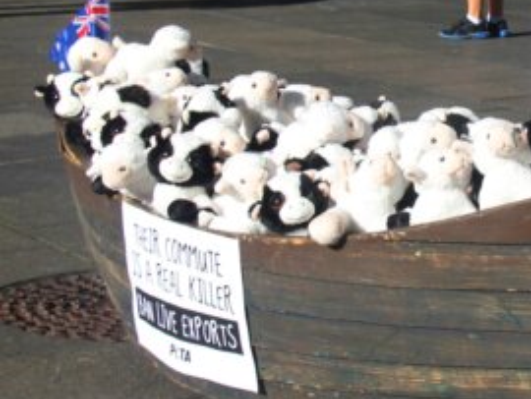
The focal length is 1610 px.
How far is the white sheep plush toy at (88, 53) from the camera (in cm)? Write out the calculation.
Edges: (66, 56), (113, 56)
True span: about 14.0 cm
Span in pixels = 113 - 66 = 47 px
Distance = focal length * true span / span in pixels = 1610 * 14.0 / 47 = 479.6 cm
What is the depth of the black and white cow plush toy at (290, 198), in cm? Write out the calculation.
Edges: (313, 179), (266, 228)
True span: about 15.2 cm
Span in pixels = sqrt((313 - 266)^2 + (228 - 179)^2) = 68 px
Distance = focal length * true span / span in pixels = 1610 * 15.2 / 68 = 359.9 cm
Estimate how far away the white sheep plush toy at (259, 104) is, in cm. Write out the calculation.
Edges: (253, 71), (274, 126)
True span: about 16.1 cm
Span in pixels = sqrt((274 - 253)^2 + (126 - 71)^2) = 59 px
Distance = focal length * true span / span in pixels = 1610 * 16.1 / 59 = 439.3 cm
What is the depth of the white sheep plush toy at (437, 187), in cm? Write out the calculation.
Edges: (439, 146), (439, 221)
True span: about 16.9 cm
Span in pixels = 221 - 146 = 75 px
Distance = focal length * true span / span in pixels = 1610 * 16.9 / 75 = 362.8 cm
